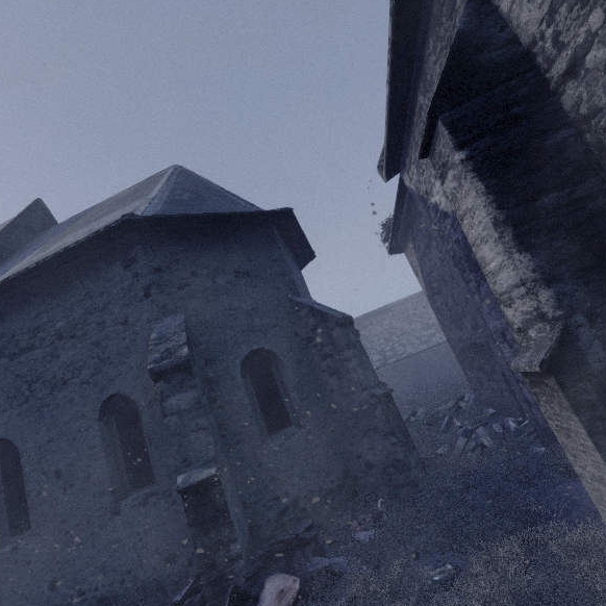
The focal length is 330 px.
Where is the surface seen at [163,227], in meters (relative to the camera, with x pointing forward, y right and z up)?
(7.57, -3.15, 1.70)

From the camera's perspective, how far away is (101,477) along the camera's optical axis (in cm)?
639

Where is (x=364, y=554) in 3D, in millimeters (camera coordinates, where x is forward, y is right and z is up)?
(4676, 883, -3591)

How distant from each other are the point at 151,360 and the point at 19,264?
21.2 ft

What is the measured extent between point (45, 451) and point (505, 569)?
8.14m

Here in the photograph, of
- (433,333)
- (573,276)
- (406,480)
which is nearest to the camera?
(573,276)

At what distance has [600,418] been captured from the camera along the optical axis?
256cm

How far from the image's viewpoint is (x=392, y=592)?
3.99m

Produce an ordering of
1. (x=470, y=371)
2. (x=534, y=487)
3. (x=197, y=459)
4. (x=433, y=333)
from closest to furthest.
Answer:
(x=197, y=459)
(x=534, y=487)
(x=470, y=371)
(x=433, y=333)

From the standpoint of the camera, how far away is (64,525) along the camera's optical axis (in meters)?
6.35

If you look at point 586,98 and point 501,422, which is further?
point 501,422

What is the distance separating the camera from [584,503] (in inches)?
182

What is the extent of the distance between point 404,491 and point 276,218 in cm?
700

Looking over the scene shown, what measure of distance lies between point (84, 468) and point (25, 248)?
8.63 m

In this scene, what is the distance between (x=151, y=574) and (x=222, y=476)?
2.67 metres

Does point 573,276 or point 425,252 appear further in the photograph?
point 425,252

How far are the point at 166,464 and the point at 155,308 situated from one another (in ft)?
9.97

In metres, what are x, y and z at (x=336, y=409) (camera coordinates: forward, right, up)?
(7.48, 0.76, -2.42)

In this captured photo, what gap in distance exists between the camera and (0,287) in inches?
287

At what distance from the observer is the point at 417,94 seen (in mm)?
5689

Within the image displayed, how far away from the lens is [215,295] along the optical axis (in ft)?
24.7

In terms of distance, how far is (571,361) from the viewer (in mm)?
2677

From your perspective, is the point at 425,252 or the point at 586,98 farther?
the point at 425,252
